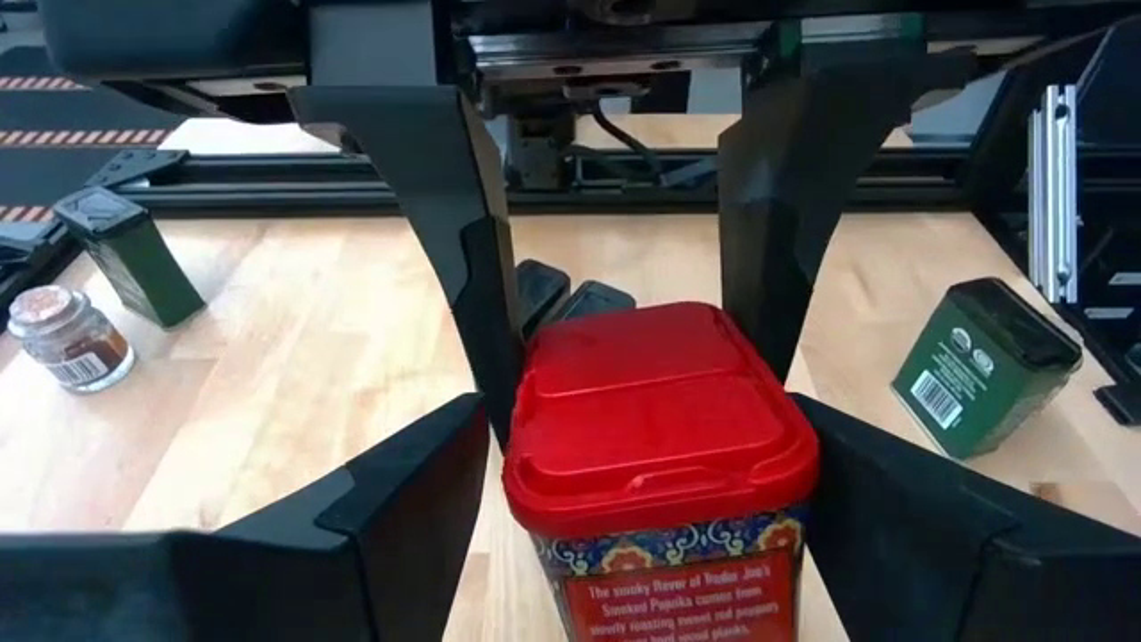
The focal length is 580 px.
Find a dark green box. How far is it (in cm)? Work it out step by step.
Location: (992, 362)
Endpoints: (926, 427), (1031, 308)
Apparent span = sqrt((1031 - 926)^2 + (427 - 308)^2) = 159 px
Physical span ≈ 8.3 cm
Distance = focal length * physical span / apparent span = 580 * 8.3 / 159 = 30.3 cm
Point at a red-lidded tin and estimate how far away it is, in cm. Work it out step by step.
Location: (664, 452)
Endpoints: (505, 472), (817, 472)
Apparent span = 817 - 505 = 312 px
Physical span ≈ 4.5 cm
Distance = focal length * physical span / apparent span = 580 * 4.5 / 312 = 8.4 cm
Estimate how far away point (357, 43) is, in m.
0.095
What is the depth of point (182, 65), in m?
0.088
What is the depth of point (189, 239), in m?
0.456
